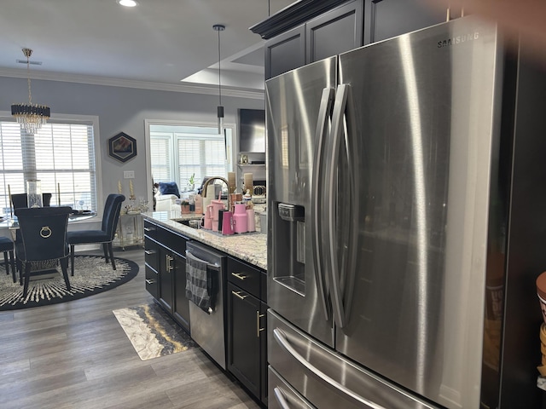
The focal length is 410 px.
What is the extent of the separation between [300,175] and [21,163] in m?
5.96

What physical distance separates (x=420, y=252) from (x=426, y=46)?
1.84ft

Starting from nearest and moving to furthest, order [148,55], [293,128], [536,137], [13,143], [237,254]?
1. [536,137]
2. [293,128]
3. [237,254]
4. [148,55]
5. [13,143]

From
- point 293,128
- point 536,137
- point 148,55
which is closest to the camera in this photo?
point 536,137

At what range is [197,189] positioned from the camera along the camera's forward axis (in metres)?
10.8

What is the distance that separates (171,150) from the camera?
11008mm

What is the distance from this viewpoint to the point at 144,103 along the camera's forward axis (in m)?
6.89

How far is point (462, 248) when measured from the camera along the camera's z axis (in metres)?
1.05

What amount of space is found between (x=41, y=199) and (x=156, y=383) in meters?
3.42

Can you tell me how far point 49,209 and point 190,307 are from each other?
218 centimetres

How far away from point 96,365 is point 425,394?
7.91ft

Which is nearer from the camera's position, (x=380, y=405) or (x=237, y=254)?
(x=380, y=405)

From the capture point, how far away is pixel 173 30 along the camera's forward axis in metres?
4.09

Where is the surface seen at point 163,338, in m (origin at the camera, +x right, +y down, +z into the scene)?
(-0.87, 1.07, 3.28)

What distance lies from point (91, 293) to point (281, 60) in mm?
3611

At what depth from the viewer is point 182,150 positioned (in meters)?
11.1

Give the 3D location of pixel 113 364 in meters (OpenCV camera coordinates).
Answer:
(-1.11, 1.11, 2.88)

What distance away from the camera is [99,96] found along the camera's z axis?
6.52 m

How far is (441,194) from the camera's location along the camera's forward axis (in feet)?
3.59

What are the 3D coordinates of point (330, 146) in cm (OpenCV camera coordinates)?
(19, -19, 135)

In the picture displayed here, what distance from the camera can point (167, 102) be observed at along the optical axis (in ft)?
23.3

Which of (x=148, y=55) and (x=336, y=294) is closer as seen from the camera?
(x=336, y=294)

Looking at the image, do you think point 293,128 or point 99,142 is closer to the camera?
point 293,128
